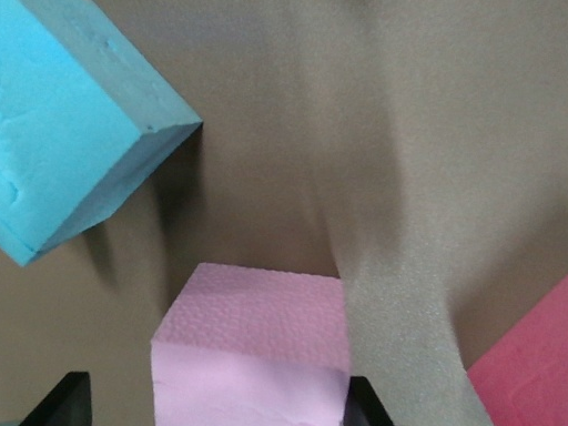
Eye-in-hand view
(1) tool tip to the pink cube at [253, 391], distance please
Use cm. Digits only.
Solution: 4.2
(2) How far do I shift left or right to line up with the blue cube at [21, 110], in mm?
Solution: 49 left
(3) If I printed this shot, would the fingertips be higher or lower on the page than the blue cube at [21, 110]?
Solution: lower
